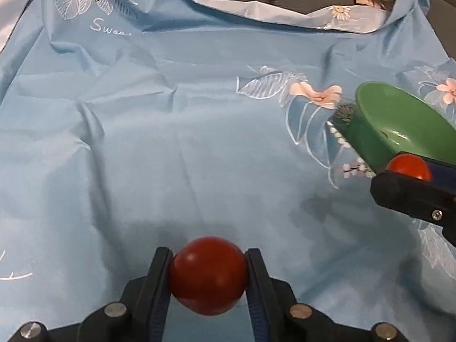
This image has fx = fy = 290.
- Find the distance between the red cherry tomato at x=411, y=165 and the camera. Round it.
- 12 centimetres.
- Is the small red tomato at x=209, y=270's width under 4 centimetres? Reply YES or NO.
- YES.
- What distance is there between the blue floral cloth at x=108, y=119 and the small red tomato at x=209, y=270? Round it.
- 26 centimetres.
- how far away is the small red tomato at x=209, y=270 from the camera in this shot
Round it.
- 10 centimetres.
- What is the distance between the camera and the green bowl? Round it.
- 37 centimetres.
